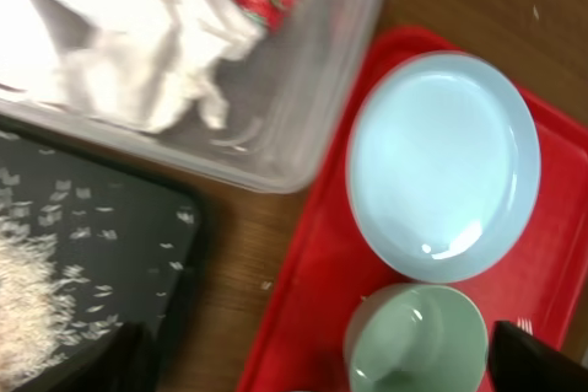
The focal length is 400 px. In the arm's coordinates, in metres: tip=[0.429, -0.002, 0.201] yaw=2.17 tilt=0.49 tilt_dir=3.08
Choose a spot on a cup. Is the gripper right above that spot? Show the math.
Cup: pixel (416, 328)
Spot straight below the gripper: (233, 226)
Error right in the picture ≈ 0.157 m
Error up in the picture ≈ -0.095 m
Picture right, in the arm's axes = (cos(yaw), sin(yaw)) = (cos(2.17), sin(2.17)) = (-0.564, 0.826)
Picture up, in the arm's axes = (-sin(yaw), cos(yaw)) = (-0.826, -0.564)
Move = error right × picture right + error up × picture up = 0.157 × (-0.564, 0.826) + (-0.095) × (-0.826, -0.564) = (-0.010, 0.183) m
Goal = tip + move = (0.429, -0.002) + (-0.010, 0.183) = (0.419, 0.181) m
Distance to move = √((-0.010)² + 0.183²) = 0.183 m
Lined up (within 0.02 m)? 0.183 ≥ 0.02, so no
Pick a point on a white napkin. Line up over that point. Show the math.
White napkin: pixel (171, 26)
Spot straight below the gripper: (233, 226)
Error right in the picture ≈ -0.040 m
Error up in the picture ≈ 0.129 m
Picture right, in the arm's axes = (cos(yaw), sin(yaw)) = (cos(2.17), sin(2.17)) = (-0.564, 0.826)
Picture up, in the arm's axes = (-sin(yaw), cos(yaw)) = (-0.826, -0.564)
Move = error right × picture right + error up × picture up = -0.040 × (-0.564, 0.826) + 0.129 × (-0.826, -0.564) = (-0.084, -0.106) m
Goal = tip + move = (0.429, -0.002) + (-0.084, -0.106) = (0.345, -0.108) m
Distance to move = √((-0.084)² + (-0.106)²) = 0.135 m
Lined up to begin with (within 0.02 m)? 0.135 ≥ 0.02, so no
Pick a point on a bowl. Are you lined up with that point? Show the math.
Bowl: pixel (443, 156)
Spot straight below the gripper: (233, 226)
Error right in the picture ≈ 0.177 m
Error up in the picture ≈ 0.055 m
Picture right, in the arm's axes = (cos(yaw), sin(yaw)) = (cos(2.17), sin(2.17)) = (-0.564, 0.826)
Picture up, in the arm's axes = (-sin(yaw), cos(yaw)) = (-0.826, -0.564)
Move = error right × picture right + error up × picture up = 0.177 × (-0.564, 0.826) + 0.055 × (-0.826, -0.564) = (-0.145, 0.115) m
Goal = tip + move = (0.429, -0.002) + (-0.145, 0.115) = (0.284, 0.113) m
Distance to move = √((-0.145)² + 0.115²) = 0.185 m
Lined up (within 0.02 m)? 0.185 ≥ 0.02, so no
